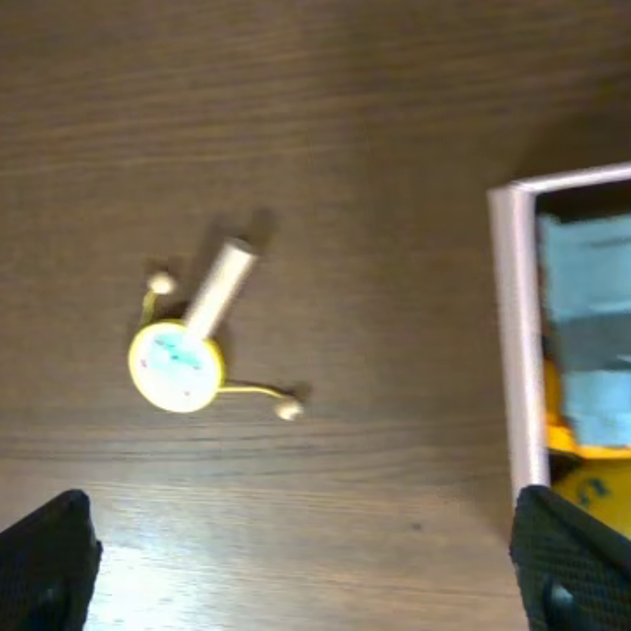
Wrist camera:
the small rattle toy at pixel (x=177, y=368) left/right from fingers: left by 0.068m
fingertip approach offset of the small rattle toy at pixel (x=177, y=368): 0.186m
